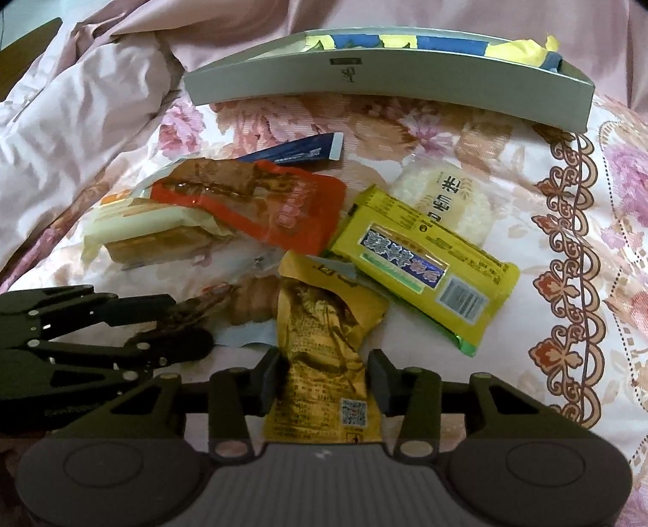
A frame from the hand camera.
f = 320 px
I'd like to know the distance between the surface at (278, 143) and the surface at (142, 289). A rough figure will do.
7 in.
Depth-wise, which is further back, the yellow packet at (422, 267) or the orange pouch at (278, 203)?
The orange pouch.
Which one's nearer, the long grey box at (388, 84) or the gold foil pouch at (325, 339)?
The gold foil pouch.
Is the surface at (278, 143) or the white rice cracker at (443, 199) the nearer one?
The white rice cracker at (443, 199).
